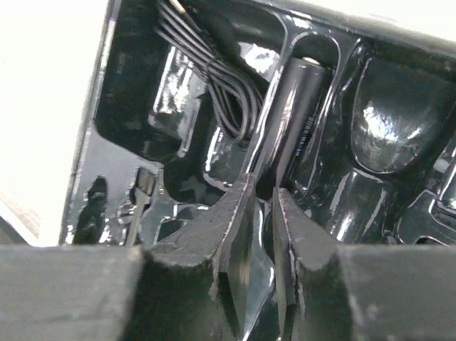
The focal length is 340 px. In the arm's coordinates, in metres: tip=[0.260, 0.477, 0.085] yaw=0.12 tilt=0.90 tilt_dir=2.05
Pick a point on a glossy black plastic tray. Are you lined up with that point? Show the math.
Glossy black plastic tray: at (431, 148)
Spot straight below the gripper: (265, 191)
Offset right in the image ≈ 0.069 m
Offset up in the image ≈ 0.021 m
Image right, in the arm's axes = (cos(yaw), sin(yaw)) = (cos(0.12), sin(0.12)) = (0.993, 0.120)
Image up, in the arm's axes = (-sin(yaw), cos(yaw)) = (-0.120, 0.993)
Move = offset right * image right + offset up * image up = 0.069 * (0.993, 0.120) + 0.021 * (-0.120, 0.993) = (0.066, 0.029) m
Target = tip + move = (0.260, 0.477) + (0.066, 0.029) = (0.326, 0.506) m
Length of the move = sqrt(0.066^2 + 0.029^2) = 0.072 m
Lined up (within 0.02 m)? 0.072 >= 0.02, so no
